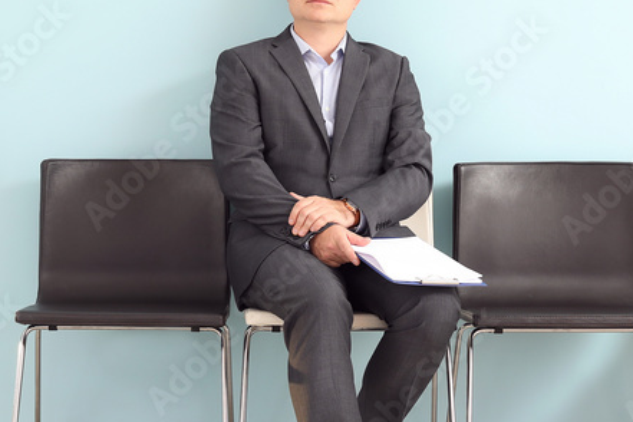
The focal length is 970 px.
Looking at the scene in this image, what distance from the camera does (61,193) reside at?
2.62 metres

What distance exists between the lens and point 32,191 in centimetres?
273

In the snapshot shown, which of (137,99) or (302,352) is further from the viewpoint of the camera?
(137,99)

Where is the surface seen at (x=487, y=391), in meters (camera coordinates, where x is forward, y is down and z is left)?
(2.78, 0.50, -0.48)

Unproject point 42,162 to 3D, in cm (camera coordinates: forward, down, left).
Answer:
(261, -13, 74)

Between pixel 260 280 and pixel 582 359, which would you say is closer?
pixel 260 280

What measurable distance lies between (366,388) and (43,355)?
0.96m

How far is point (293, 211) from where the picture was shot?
2339 millimetres

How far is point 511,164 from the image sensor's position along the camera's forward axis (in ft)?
8.72

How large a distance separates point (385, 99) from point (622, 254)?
2.53 ft

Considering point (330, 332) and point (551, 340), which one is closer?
point (330, 332)

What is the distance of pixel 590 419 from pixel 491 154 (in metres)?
0.79

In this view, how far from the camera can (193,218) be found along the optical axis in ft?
8.65

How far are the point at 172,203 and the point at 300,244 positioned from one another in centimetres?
48

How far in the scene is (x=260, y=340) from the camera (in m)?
2.75

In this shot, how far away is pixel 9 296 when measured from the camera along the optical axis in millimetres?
2747

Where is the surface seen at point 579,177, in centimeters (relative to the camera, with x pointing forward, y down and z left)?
(266, -9, -72)

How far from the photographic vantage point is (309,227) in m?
2.31

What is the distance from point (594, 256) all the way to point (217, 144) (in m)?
1.06

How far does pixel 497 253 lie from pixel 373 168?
1.40 ft

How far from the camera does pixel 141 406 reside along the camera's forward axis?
2.76m
